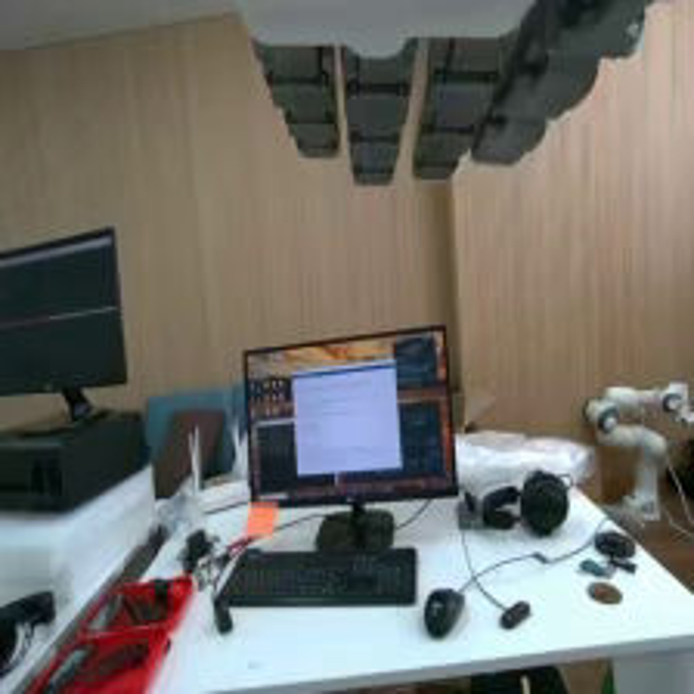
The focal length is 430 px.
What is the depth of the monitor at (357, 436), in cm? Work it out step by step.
True span ≈ 49.9 cm
Endpoints: (251, 445), (449, 430)
Span in the image = √((449 − 251)² + (445 − 430)²) = 199 px
Distance from the camera = focal length × true span / span in the image = 430 × 49.9 / 199 = 107.8 cm
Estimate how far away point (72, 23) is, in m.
2.365
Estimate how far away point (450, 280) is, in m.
2.598
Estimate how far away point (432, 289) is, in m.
2.599
